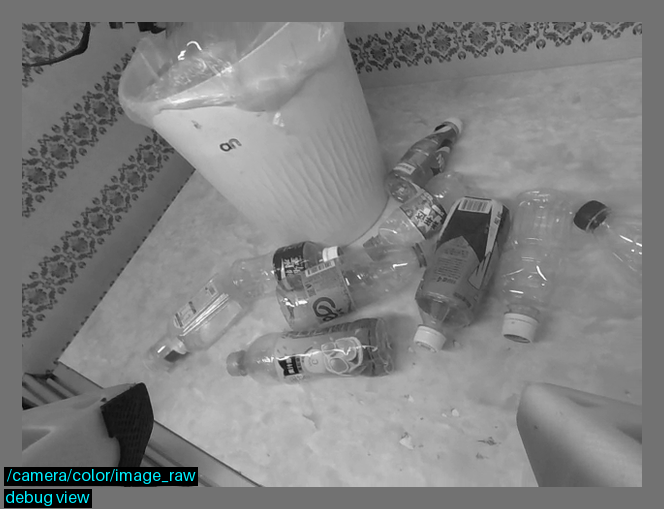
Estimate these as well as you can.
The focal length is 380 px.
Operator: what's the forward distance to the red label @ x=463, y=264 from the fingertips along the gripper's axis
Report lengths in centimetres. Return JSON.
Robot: {"value_cm": 28.8}
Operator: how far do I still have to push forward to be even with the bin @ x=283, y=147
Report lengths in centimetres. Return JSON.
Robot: {"value_cm": 34.5}
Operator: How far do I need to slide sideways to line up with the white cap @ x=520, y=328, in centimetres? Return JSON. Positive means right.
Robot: {"right_cm": 18.3}
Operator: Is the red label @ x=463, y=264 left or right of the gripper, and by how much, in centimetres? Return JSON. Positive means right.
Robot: {"right_cm": 13.9}
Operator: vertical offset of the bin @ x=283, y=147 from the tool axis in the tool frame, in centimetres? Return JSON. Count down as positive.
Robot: {"down_cm": -0.3}
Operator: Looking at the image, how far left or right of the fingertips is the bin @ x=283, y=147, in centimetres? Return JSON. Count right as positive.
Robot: {"right_cm": -5.0}
